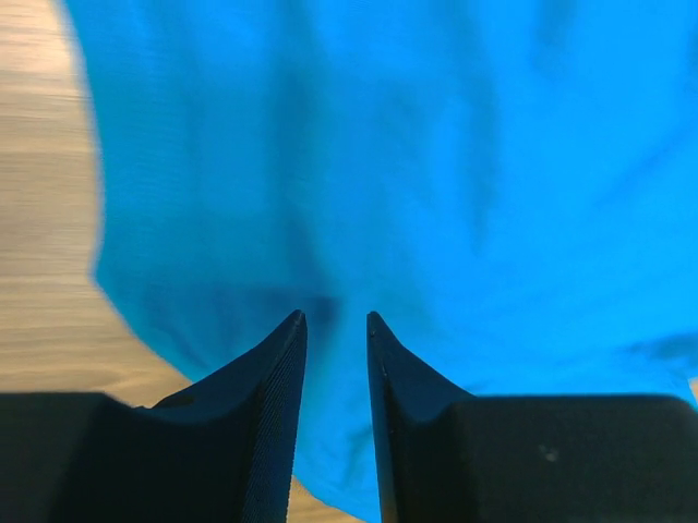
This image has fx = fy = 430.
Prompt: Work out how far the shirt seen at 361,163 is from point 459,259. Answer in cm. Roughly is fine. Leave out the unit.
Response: 6

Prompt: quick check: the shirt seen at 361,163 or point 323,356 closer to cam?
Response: shirt seen at 361,163

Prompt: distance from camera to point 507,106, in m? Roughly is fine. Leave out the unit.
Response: 0.16

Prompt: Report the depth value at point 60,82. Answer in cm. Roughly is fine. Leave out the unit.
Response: 12

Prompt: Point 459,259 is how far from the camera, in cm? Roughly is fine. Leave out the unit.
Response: 18

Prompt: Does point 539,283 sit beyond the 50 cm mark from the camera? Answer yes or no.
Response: no

